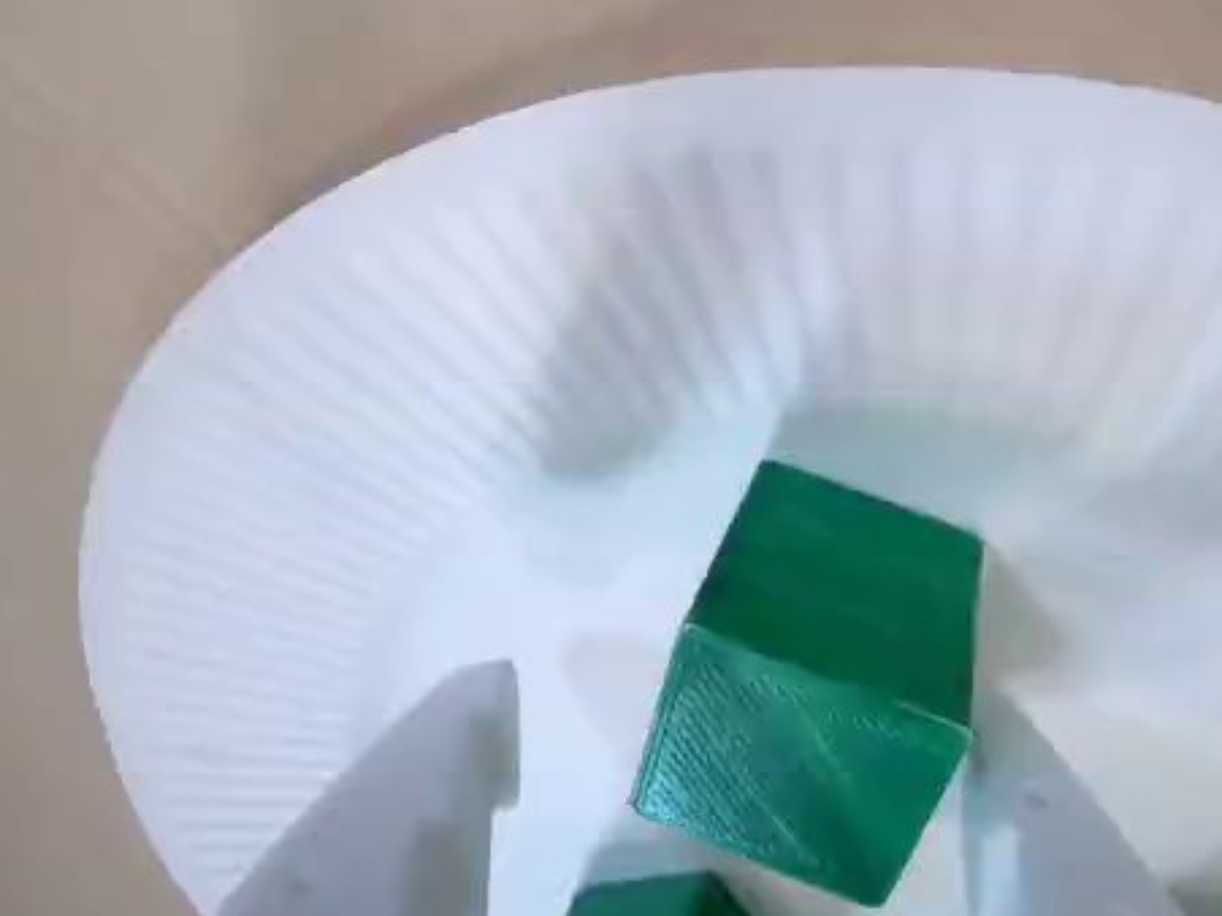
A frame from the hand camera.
Report the depth value at the green block at pixel 811,730. Give it in cm. Roughly is fine. Answer in JSON.
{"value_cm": 8}
How long does the green block at pixel 811,730 measure from end to end in cm? Roughly is fine. Answer in JSON.
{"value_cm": 3}
Does the green block at pixel 811,730 fit in 1cm of space side to side? Answer in JSON.
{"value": false}
